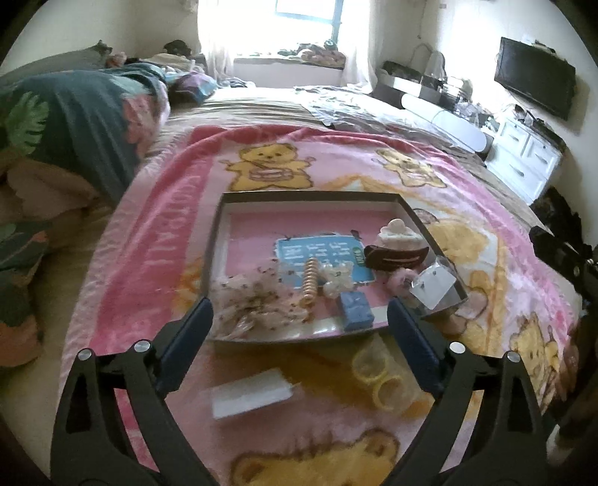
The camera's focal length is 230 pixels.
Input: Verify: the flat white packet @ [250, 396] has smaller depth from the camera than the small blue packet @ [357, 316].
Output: yes
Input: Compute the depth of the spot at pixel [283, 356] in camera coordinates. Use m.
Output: Approximately 0.205 metres.
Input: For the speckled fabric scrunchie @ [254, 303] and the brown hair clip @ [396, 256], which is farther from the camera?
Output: Farther: the brown hair clip
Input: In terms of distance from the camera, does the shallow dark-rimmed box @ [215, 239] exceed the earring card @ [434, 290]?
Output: yes
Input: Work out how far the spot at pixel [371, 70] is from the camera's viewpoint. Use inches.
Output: 80.6 inches from the camera.
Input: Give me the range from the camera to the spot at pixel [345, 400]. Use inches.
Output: Maybe 6.8 inches.
